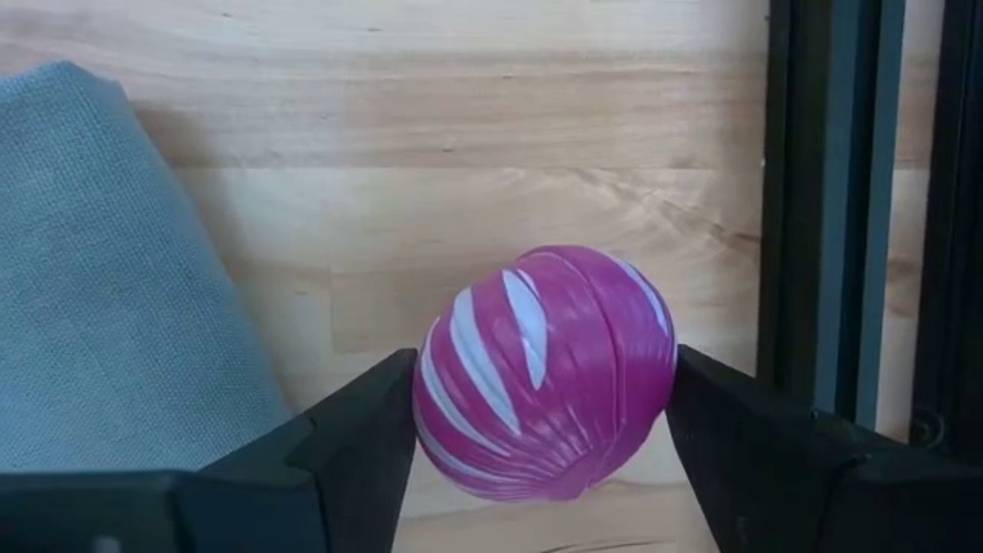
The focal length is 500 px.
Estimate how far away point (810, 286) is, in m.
0.121
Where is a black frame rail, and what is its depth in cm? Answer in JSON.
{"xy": [834, 37], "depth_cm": 11.2}
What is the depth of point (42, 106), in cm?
8.2
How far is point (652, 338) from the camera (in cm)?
8.8
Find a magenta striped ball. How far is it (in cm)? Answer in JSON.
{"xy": [547, 361], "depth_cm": 8.1}
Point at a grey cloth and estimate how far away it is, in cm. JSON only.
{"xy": [139, 384], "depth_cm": 9.2}
